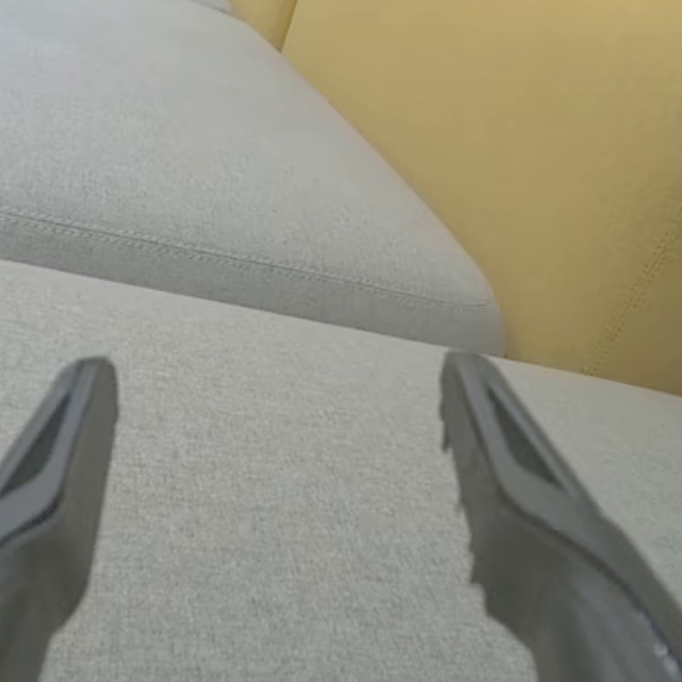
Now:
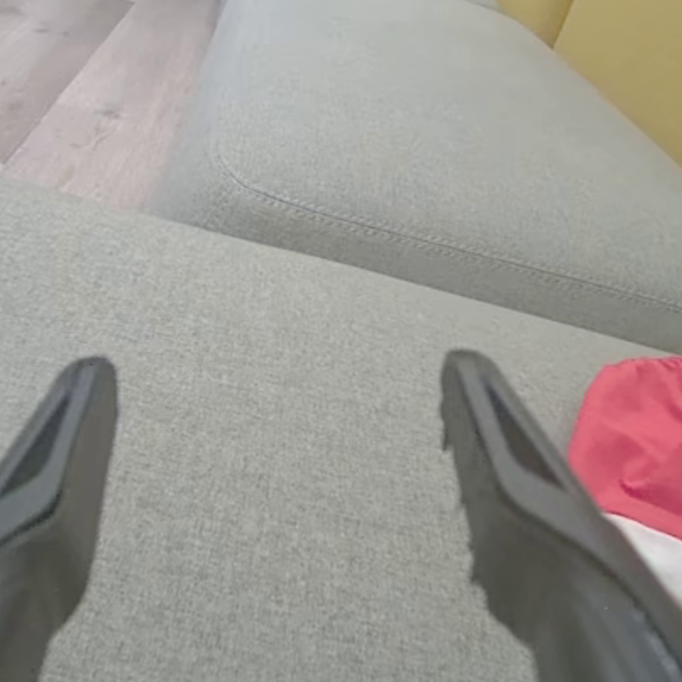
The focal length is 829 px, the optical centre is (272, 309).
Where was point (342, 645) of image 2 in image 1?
out of view
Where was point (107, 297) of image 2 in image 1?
out of view
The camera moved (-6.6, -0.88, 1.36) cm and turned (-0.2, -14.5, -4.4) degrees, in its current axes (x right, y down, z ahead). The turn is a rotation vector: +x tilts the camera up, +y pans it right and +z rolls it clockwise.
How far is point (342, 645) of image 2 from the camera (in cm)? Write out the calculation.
Same point in image 1: out of view, so can't triangulate
Depth ≈ 22.5 cm
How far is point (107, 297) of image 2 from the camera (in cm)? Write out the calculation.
Same point in image 1: out of view, so can't triangulate
Depth ≈ 34.6 cm
